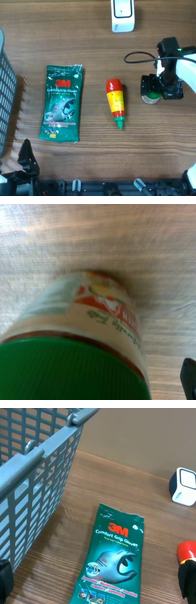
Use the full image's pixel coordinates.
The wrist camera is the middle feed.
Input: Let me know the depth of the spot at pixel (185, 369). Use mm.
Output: 92
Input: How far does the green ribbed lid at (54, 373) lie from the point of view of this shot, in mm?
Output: 50
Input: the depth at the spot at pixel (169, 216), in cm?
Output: 8.9
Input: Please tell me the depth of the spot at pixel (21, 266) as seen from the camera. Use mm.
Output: 111
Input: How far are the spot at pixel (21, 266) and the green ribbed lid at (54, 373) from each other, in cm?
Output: 8.3
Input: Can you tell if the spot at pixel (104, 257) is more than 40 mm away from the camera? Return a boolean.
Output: True
